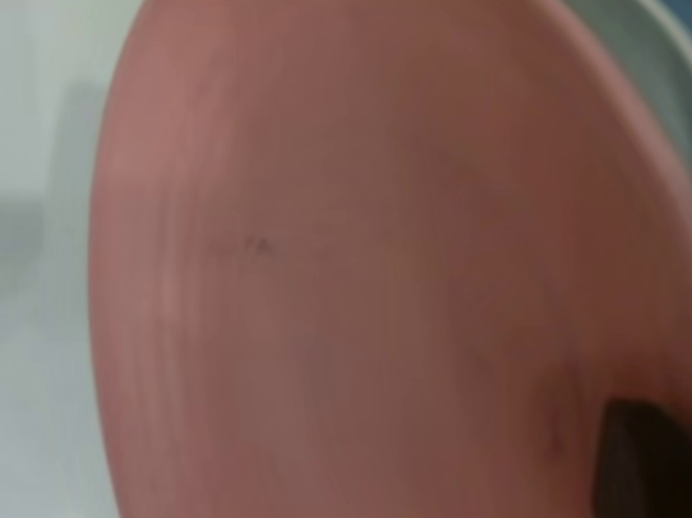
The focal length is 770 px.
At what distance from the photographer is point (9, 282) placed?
335 millimetres

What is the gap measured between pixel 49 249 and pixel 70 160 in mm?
40

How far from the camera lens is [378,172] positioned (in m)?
0.202

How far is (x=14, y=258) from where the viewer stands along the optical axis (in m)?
0.336

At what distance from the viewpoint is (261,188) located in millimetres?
242

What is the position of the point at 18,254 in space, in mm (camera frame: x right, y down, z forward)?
(-139, -2, 337)

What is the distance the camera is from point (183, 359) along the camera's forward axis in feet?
0.929

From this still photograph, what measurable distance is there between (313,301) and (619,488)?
0.139m

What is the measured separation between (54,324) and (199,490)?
115 millimetres

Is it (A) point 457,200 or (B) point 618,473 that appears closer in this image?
(B) point 618,473

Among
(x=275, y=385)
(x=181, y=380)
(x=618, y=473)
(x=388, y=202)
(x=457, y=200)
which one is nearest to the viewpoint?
(x=618, y=473)

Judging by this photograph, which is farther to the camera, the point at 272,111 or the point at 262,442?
the point at 262,442

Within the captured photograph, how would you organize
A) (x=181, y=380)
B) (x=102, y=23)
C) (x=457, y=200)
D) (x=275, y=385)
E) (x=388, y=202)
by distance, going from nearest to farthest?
(x=457, y=200)
(x=388, y=202)
(x=275, y=385)
(x=181, y=380)
(x=102, y=23)

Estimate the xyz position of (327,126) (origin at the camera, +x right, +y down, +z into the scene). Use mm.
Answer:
(-5, -36, 212)

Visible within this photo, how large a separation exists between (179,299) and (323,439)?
7.8 centimetres

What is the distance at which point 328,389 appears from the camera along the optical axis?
0.238 m

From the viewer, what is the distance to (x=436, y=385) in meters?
0.199

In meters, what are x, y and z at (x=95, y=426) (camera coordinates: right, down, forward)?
(-0.113, 0.076, 0.354)

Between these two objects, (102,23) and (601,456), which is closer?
(601,456)

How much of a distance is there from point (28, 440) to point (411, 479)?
20.2 cm

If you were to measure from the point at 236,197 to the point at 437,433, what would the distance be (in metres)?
0.102

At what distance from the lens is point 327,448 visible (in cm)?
24.2

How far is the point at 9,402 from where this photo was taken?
1.105 ft
